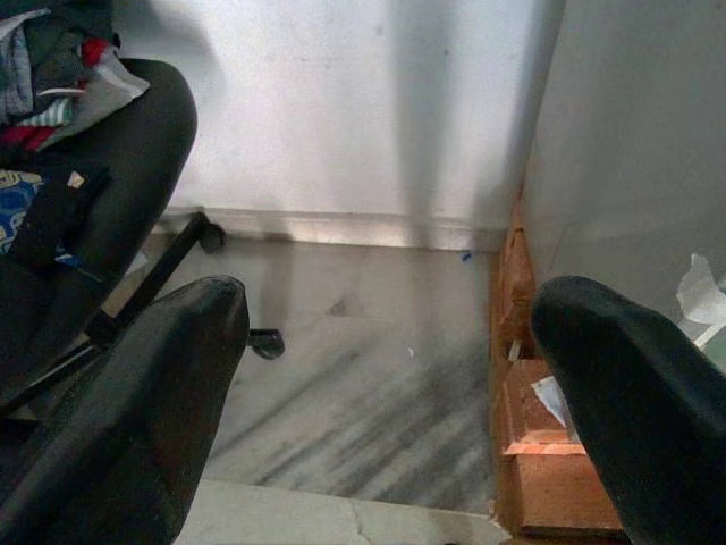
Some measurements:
how far between pixel (256,357) and pixel (154,120)
1: 87 cm 2: 46 cm 3: 24 cm 4: 13 cm
2
Tell me how far into the scene pixel (295,418) sits, measured from the camera.
1: 79 cm 2: 128 cm 3: 206 cm 4: 49 cm
1
Between pixel (431,313) and pixel (413,361), what's the distance?
1: 10 cm 2: 6 cm
1
How far from the camera would you say pixel (242,470) is?
1: 130 cm 2: 75 cm
2
Pixel (431,313) nearer to the lens than pixel (154,120)?
1: No 2: Yes
1
